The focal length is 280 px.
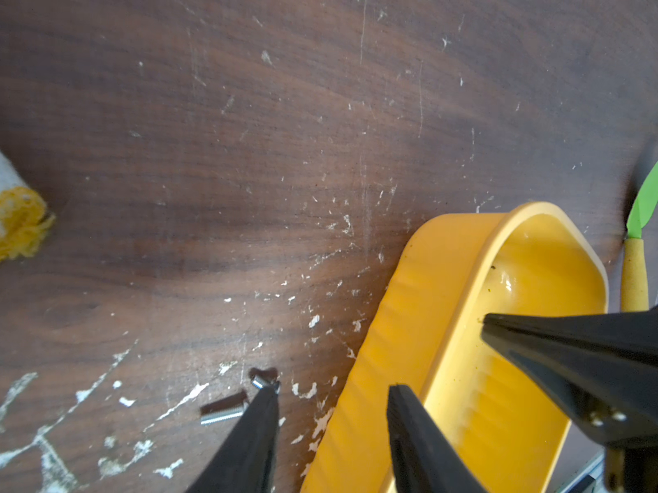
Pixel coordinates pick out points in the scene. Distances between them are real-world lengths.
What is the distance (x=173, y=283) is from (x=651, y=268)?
65.1cm

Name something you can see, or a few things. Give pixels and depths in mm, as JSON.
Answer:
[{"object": "yellow cuff", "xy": [13, 220], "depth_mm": 87}, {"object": "green-tipped stick", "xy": [636, 272], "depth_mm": 344}]

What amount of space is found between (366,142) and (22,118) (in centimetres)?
14.3

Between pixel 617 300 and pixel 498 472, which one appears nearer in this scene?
pixel 498 472

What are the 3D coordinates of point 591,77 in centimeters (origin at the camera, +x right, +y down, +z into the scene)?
(25.2, -15.2, 26.2)

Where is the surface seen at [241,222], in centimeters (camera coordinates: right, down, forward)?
(-4.2, -1.1, 13.4)

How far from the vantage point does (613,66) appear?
0.278 meters

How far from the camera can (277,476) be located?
0.550 feet

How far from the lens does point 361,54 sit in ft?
0.488

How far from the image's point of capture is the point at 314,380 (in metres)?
0.169

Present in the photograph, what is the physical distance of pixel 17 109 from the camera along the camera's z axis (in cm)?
9.4

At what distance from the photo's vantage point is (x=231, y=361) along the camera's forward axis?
0.469 feet

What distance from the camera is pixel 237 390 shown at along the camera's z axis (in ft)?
0.483

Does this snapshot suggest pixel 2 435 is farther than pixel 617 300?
No

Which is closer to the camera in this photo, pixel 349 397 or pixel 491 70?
pixel 349 397

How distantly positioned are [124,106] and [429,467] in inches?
5.81

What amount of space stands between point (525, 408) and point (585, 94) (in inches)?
10.79

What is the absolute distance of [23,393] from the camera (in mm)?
107
